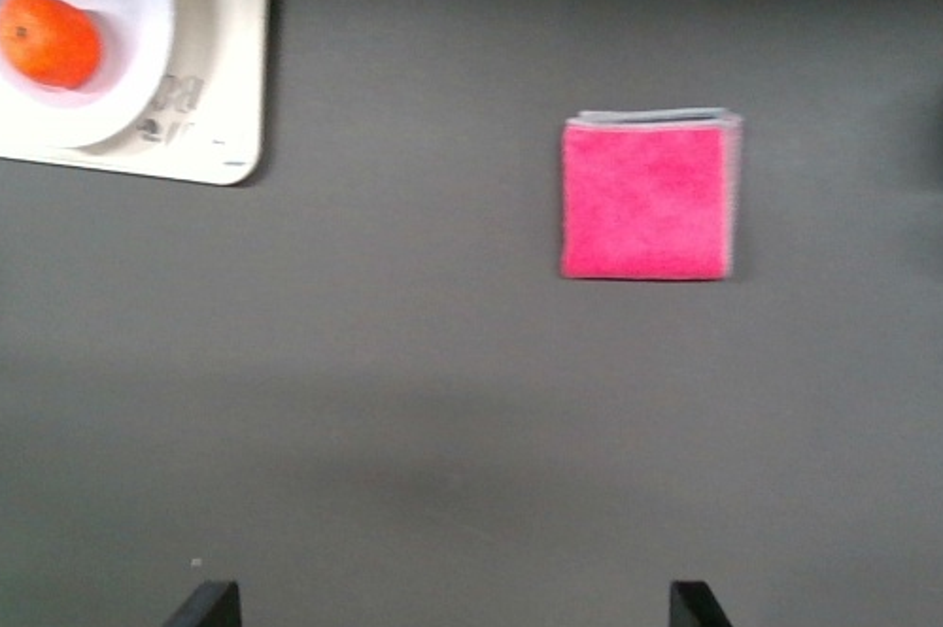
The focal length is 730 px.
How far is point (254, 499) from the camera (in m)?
0.666
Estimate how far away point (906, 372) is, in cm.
52.9
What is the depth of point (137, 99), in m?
0.616
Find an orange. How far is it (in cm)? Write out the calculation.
Pixel: (50, 38)
Edges: (28, 78), (66, 3)
Apparent size = √((66 − 28)² + (78 − 3)²) = 84 px
True size ≈ 6.7 cm
Depth = focal length × true size ÷ apparent size = 730 × 6.7 ÷ 84 = 58.2 cm
